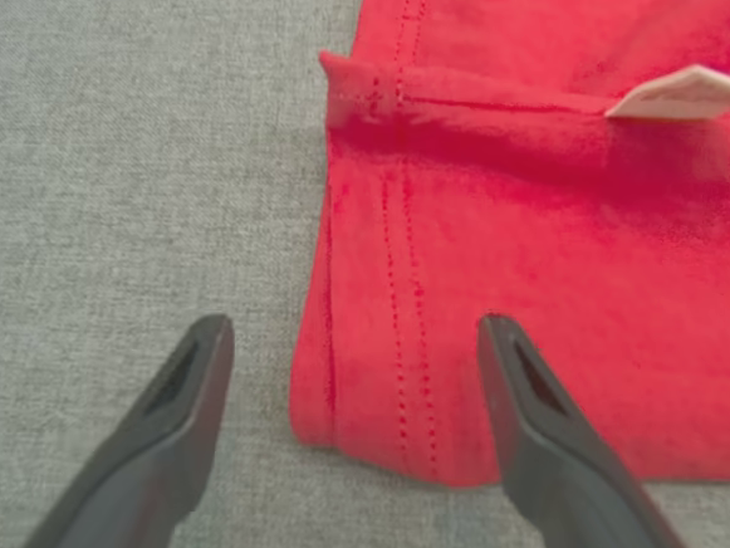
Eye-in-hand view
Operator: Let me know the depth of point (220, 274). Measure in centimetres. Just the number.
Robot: 13.7
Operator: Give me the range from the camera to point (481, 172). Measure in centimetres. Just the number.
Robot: 14.3
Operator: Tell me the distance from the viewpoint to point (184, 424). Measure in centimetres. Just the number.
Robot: 7.9
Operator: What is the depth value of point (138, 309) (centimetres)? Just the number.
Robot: 13.2
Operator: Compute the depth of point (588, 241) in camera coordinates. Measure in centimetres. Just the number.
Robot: 13.9
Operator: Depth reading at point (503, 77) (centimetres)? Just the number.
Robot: 16.2
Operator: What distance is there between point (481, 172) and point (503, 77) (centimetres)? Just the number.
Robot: 3.4
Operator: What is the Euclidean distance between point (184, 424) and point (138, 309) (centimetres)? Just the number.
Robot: 6.1
